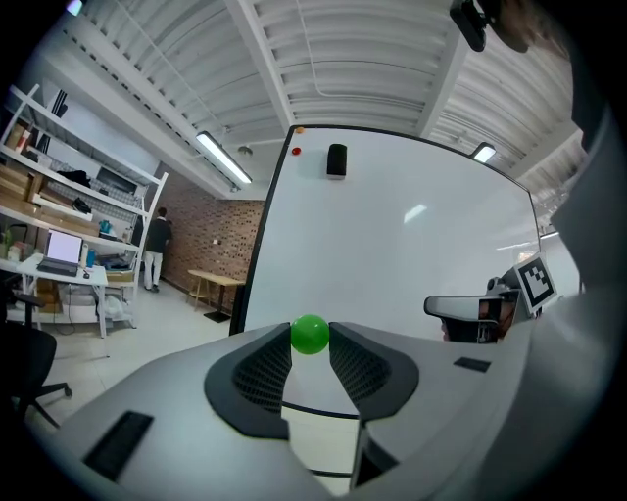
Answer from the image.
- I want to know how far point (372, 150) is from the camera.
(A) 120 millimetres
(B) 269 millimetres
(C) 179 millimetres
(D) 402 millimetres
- (D) 402 millimetres
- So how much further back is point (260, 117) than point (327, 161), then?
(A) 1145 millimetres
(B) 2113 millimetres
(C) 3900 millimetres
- (A) 1145 millimetres
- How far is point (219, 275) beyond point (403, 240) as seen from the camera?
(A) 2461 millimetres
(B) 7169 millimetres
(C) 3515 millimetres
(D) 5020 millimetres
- (A) 2461 millimetres
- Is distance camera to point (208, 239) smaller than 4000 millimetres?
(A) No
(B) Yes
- (B) Yes
